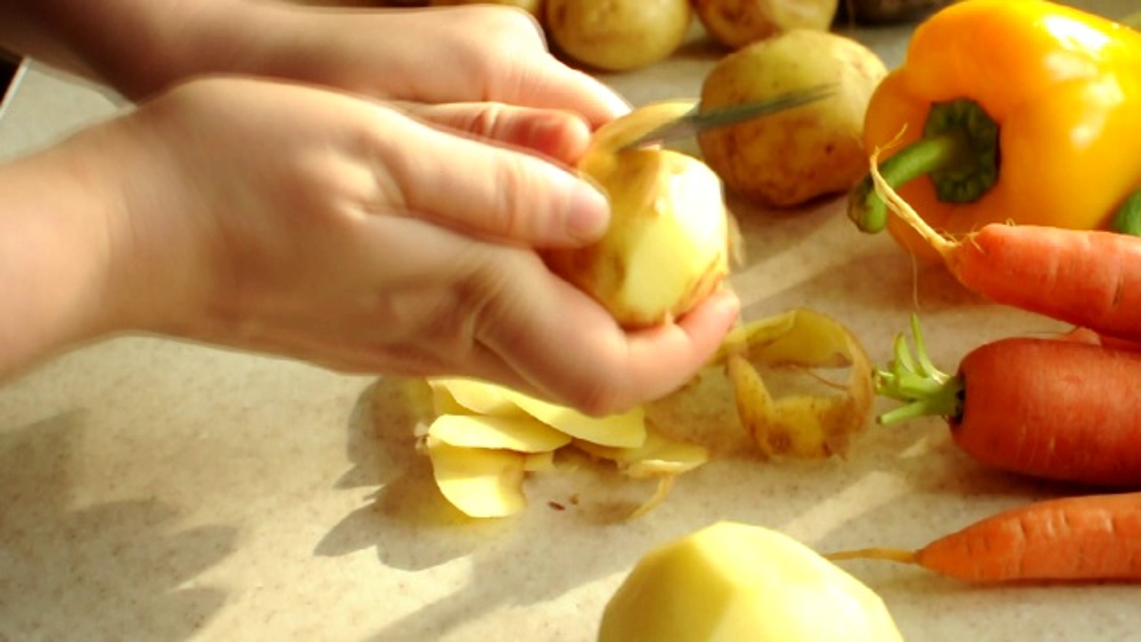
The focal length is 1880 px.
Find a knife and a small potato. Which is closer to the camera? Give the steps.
Knife: at (730, 115), depth ≈ 48.4 cm
Small potato: at (799, 131), depth ≈ 66.4 cm
Depths: 48.4 < 66.4
Closer to the camera: knife
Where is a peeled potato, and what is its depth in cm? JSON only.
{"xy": [649, 225], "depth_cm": 48.0}
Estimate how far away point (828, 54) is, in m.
0.68
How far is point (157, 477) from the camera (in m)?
0.58
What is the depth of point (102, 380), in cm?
62.3
